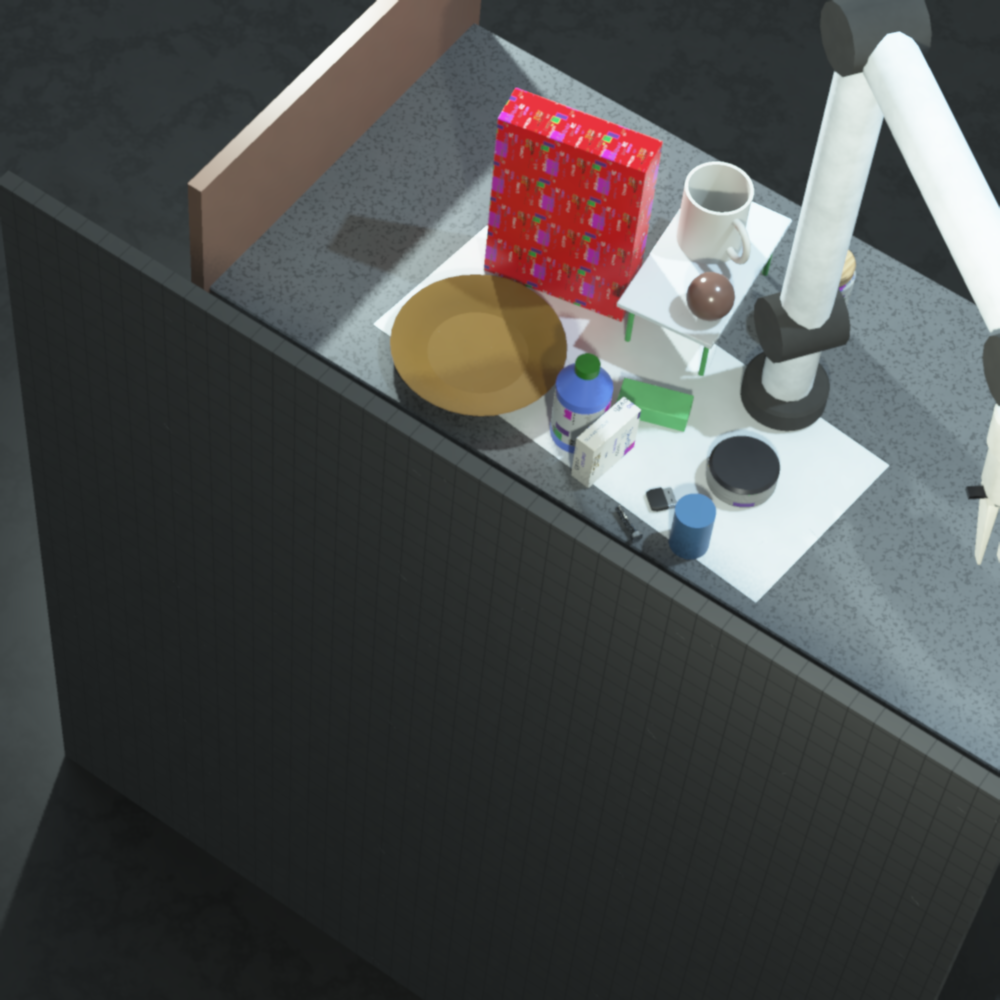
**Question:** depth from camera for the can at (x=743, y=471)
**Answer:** Roughly 3.39 m.

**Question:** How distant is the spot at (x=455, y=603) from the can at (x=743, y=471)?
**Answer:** Roughly 0.51 m.

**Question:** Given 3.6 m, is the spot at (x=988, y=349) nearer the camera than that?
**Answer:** Yes.

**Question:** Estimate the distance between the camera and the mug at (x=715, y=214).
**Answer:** Roughly 3.41 m.

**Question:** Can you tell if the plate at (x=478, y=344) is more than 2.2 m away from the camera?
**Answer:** Yes.

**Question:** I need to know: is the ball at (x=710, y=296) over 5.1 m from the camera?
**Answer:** No.

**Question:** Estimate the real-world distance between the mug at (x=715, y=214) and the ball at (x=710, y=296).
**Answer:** Roughly 0.10 m.

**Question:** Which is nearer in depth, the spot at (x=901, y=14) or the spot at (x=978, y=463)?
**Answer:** The spot at (x=901, y=14).

